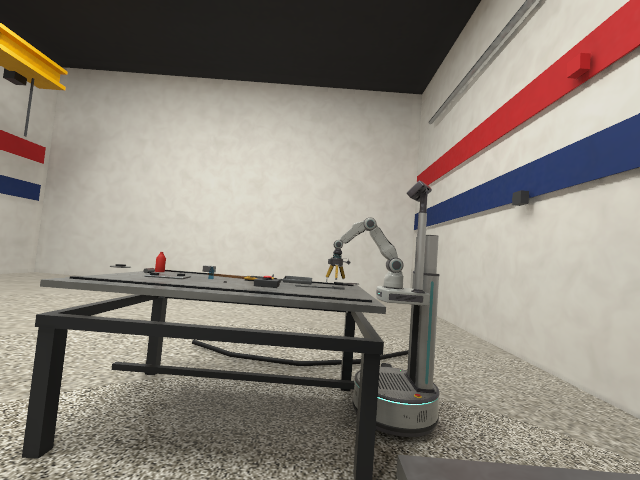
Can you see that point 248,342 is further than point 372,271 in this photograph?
No

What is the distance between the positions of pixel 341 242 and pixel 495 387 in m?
2.082

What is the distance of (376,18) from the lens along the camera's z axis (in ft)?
19.929

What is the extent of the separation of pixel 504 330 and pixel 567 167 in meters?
2.208

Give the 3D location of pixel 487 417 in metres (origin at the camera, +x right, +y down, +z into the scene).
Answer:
(1.218, 1.291, 2.163)

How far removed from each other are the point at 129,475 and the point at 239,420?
0.632 meters

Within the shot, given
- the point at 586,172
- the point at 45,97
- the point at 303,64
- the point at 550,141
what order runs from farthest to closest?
the point at 45,97 → the point at 303,64 → the point at 550,141 → the point at 586,172

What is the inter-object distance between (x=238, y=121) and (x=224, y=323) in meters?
6.425

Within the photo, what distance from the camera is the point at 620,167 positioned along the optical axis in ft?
8.439

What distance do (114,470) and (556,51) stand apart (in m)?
5.428

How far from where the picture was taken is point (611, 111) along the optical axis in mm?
2761

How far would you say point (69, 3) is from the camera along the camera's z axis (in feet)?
20.715

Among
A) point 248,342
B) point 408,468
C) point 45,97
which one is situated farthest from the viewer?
point 45,97

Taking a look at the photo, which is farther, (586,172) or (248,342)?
(586,172)

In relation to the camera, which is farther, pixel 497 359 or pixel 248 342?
pixel 497 359

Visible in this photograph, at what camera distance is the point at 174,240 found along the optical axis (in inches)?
332.04

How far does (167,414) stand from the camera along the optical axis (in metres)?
1.880

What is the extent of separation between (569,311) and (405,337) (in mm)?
1946

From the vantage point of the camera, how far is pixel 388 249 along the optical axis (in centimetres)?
207.8

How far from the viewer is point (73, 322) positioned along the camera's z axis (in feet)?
4.754

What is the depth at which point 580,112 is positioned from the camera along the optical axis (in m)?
3.104

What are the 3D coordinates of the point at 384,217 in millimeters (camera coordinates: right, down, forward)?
(1836, -640, 8466)

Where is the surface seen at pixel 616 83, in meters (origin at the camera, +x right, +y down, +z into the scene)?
(2.725, -1.439, 2.734)
